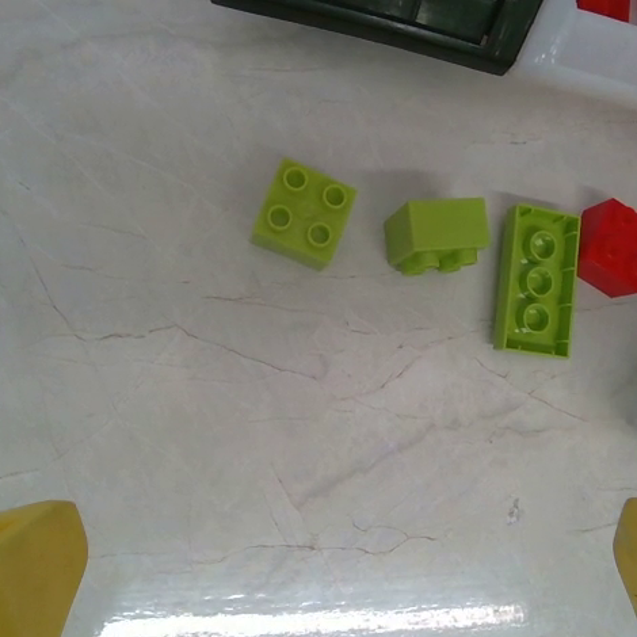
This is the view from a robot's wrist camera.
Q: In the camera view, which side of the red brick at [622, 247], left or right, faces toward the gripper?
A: Left
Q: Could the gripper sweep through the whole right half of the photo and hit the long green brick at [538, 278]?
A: Yes
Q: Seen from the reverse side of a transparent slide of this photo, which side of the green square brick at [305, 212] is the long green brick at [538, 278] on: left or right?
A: Left
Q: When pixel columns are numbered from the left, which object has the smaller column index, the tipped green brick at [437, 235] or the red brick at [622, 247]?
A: The tipped green brick
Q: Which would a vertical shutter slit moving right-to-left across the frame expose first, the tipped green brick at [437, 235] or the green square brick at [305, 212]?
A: The tipped green brick
